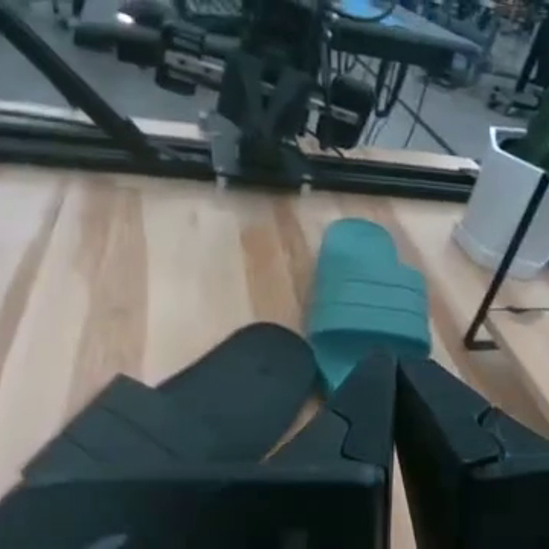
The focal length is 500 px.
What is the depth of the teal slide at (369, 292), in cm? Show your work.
True size ≈ 10.5 cm
Endpoints: (306, 315), (421, 275)
Size in the image = √((421 - 306)² + (315 - 275)²) = 122 px
Depth = focal length · true size / size in the image = 500 · 10.5 / 122 = 43.0 cm
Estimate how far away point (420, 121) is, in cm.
376.4
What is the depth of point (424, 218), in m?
0.672
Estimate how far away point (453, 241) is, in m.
0.639
